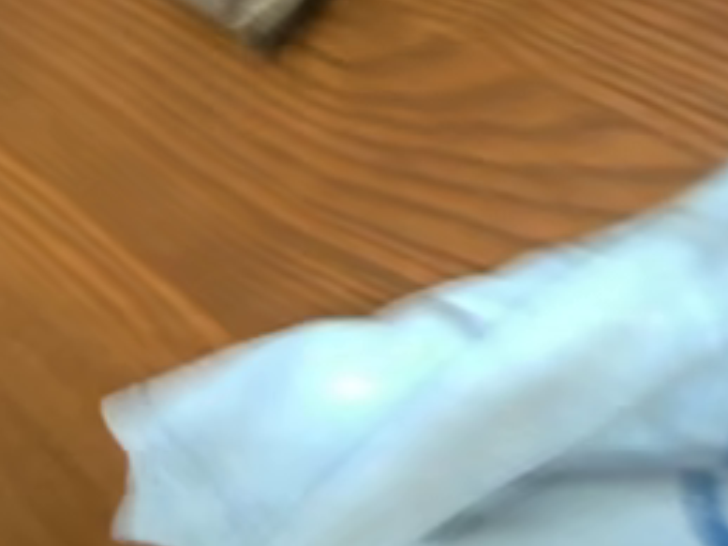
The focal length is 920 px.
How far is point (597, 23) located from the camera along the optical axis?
284 millimetres

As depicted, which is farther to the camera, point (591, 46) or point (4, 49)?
point (4, 49)

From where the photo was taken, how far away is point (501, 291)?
0.883ft

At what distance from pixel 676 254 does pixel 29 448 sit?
0.229 metres

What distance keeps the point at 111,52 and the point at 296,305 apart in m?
0.139

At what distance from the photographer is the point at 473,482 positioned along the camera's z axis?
0.822 ft

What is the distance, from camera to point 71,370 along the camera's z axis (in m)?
0.326

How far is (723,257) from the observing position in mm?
239

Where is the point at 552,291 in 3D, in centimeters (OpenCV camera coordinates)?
(5.1, 0.5, 25.7)

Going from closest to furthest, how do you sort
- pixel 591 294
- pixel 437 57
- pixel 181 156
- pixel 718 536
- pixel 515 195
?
pixel 718 536 < pixel 591 294 < pixel 515 195 < pixel 437 57 < pixel 181 156

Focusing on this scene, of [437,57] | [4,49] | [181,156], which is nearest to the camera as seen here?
[437,57]

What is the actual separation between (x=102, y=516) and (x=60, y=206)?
120 millimetres

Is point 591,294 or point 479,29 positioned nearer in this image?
point 591,294

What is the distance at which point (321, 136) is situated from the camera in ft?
1.018

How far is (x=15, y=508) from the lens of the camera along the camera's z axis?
32.0cm

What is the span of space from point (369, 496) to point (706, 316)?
105 mm

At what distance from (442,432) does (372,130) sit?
10.4 cm

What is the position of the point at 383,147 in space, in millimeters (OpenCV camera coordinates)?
(6, -41, 301)

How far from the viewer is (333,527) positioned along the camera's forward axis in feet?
0.881

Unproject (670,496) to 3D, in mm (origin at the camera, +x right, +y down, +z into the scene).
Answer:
(76, 56, 233)

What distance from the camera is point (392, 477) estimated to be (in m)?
0.264

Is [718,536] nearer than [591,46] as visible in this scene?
Yes

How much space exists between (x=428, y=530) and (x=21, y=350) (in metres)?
0.174
